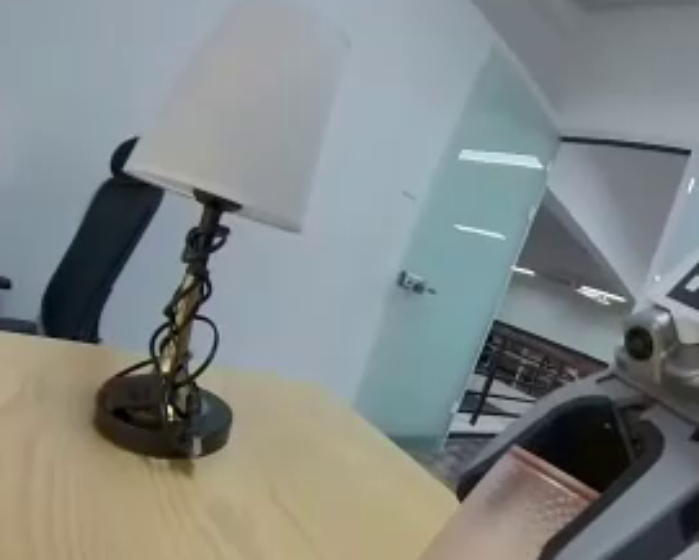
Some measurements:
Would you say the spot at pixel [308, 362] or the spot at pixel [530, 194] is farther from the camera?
The spot at pixel [530, 194].
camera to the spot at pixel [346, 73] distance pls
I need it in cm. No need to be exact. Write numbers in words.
One hundred seventy-one centimetres.
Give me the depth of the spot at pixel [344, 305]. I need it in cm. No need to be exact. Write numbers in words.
One hundred ninety-one centimetres.
